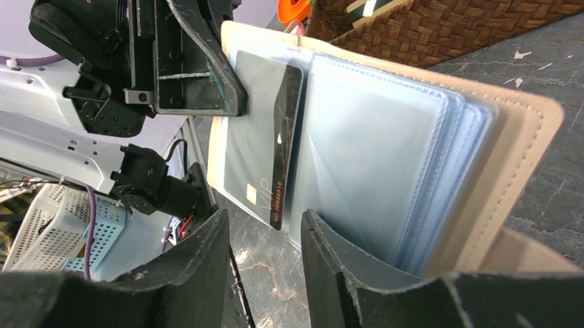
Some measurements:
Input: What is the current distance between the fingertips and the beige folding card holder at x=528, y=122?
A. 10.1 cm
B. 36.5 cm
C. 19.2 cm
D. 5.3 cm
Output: A
